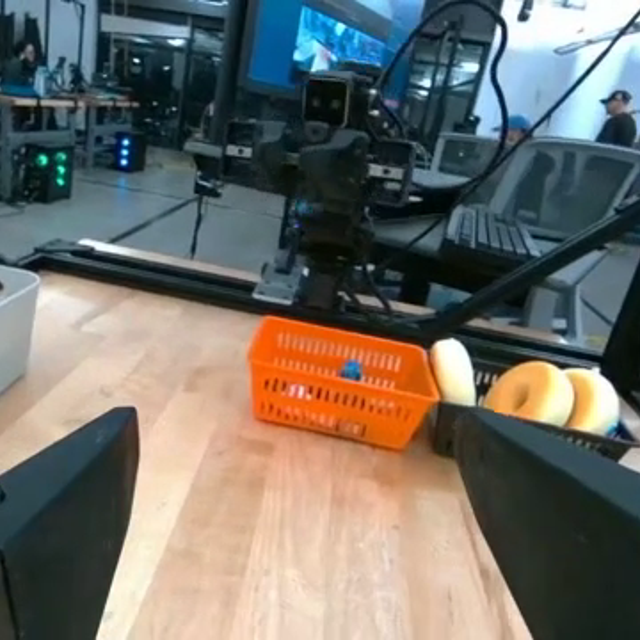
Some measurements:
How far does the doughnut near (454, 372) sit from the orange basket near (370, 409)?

About 75 millimetres apart.

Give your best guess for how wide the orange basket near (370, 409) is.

145 millimetres, roughly.

